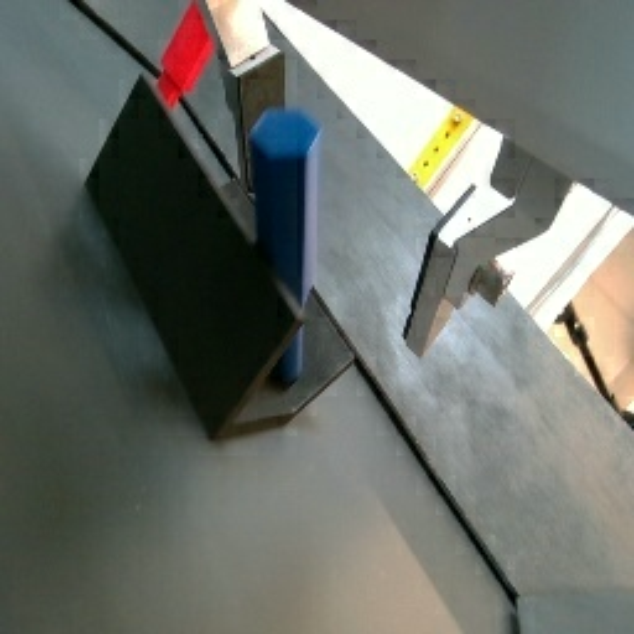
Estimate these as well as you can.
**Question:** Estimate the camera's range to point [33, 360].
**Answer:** Approx. 10.6 cm.

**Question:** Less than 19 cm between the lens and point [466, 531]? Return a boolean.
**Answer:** False

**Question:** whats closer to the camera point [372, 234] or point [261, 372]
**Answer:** Point [261, 372].

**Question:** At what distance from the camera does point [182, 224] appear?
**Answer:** Approx. 15.6 cm.

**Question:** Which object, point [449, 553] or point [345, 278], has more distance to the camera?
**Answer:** Point [345, 278].

